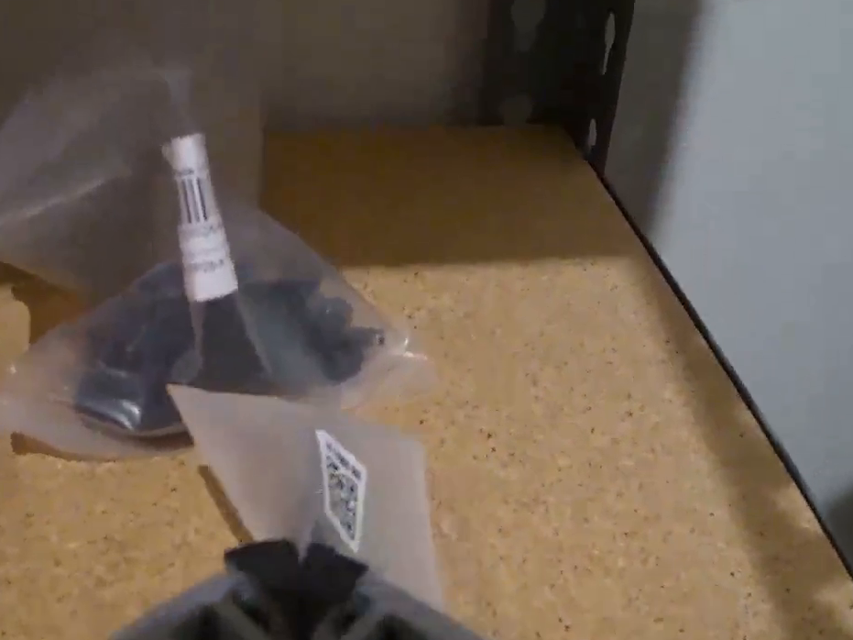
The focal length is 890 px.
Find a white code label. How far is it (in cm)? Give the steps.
Pixel: (209, 276)
Edges: (177, 139), (214, 299)
Size in pixels = √((214 − 177)² + (299 − 139)²) = 164 px
Actual size ≈ 3.1 cm
Distance = focal length × actual size / size in pixels = 890 × 3.1 / 164 = 16.8 cm
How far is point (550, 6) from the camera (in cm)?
30.0
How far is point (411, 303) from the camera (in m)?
0.240
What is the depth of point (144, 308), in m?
0.191
